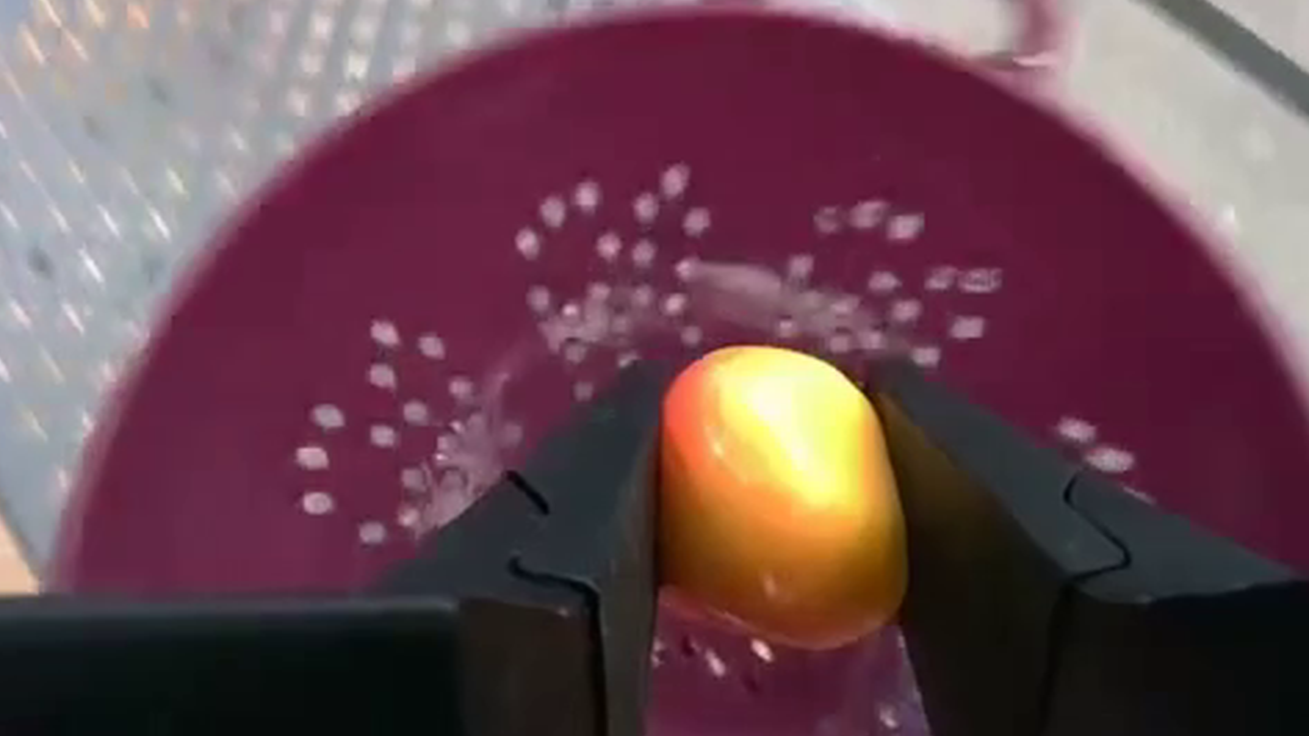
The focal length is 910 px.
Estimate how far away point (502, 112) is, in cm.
13.7
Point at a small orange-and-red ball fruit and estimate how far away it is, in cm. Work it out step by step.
Pixel: (779, 496)
Opposite edges: (781, 350), (781, 643)
Size in the image = 643 - 350 = 293 px
True size ≈ 2.9 cm
Depth = focal length × true size / size in the image = 910 × 2.9 / 293 = 9.0 cm
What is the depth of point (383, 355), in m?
0.14
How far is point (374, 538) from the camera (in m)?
0.14
